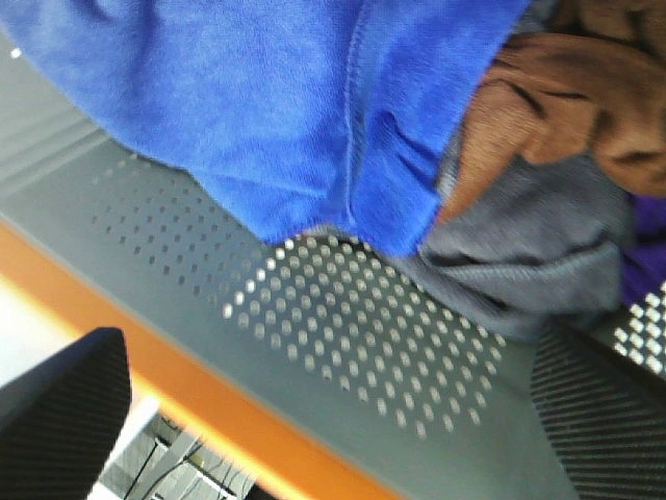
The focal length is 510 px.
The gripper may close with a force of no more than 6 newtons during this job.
Query: What's the z-distance of the grey cloth seen at [540, 250] from the camera in cm?
Result: Roughly 24.1 centimetres.
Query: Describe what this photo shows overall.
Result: Several soft cloths in blue, brown, grey and purple lie crumpled in a grey container with rows of small holes. An orange strip runs diagonally along the lower left, and two dark ribbed gripper fingers show at the bottom corners.
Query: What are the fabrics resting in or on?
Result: They are resting in a grey container with many small holes in it.
Query: So how far away from us is the royal-blue plush towel seen at [281, 93] in this picture in cm?
Result: Roughly 26.4 centimetres.
Query: Depth check: is the brown cloth seen at [562, 93] in front of the grey perforated basket seen at [354, 322] from the camera's point of view? Return a boolean.
Result: True
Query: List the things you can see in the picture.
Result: Blue, brown, grey and purple cloths, perforated grey container, orange strip, gripper fingers
Query: how far between the grey perforated basket seen at [354, 322] and the spot at [157, 238]
Answer in cm.
Result: Roughly 12.1 centimetres.
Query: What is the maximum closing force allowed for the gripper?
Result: 6 newtons
